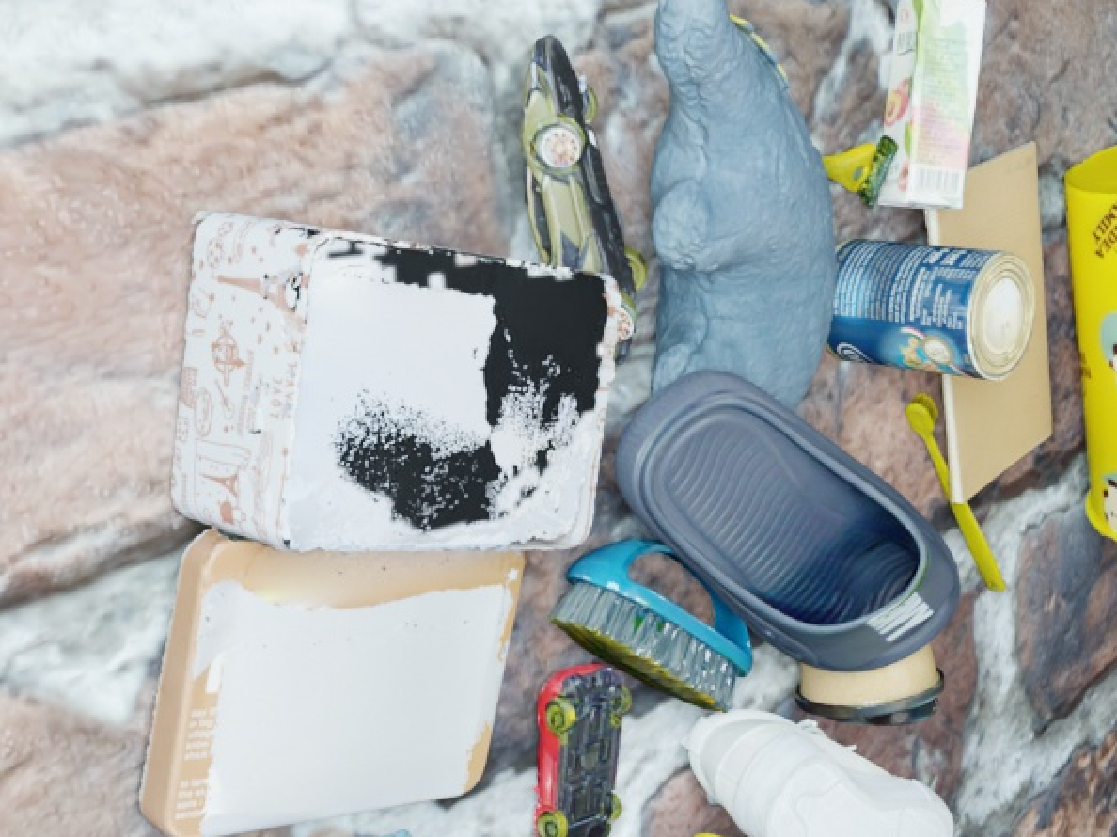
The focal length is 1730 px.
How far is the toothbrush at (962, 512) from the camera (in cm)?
117.5
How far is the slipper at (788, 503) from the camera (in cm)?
89.5
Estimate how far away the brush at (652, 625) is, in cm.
91.9
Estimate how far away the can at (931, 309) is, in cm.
101.5
